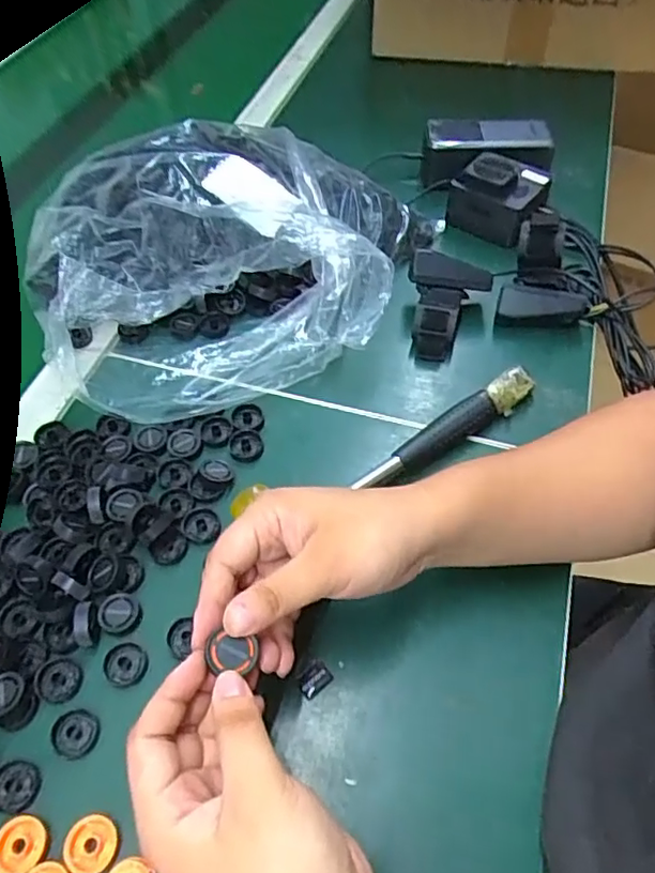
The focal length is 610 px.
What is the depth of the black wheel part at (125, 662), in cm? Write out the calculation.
Opposite edges: (126, 642), (126, 688)
Real span ≈ 2.8 cm
Apparent span = 688 − 642 = 46 px
Depth = focal length × real span ÷ apparent span = 610 × 2.8 ÷ 46 = 37.1 cm
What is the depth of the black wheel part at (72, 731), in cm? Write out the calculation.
Opposite edges: (75, 710), (75, 760)
Real span ≈ 2.9 cm
Apparent span = 760 − 710 = 50 px
Depth = focal length × real span ÷ apparent span = 610 × 2.9 ÷ 50 = 35.4 cm
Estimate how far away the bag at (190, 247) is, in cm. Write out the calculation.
Opposite edges: (23, 273), (394, 273)
Real span ≈ 32.8 cm
Apparent span = 394 − 23 = 371 px
Depth = focal length × real span ÷ apparent span = 610 × 32.8 ÷ 371 = 53.9 cm
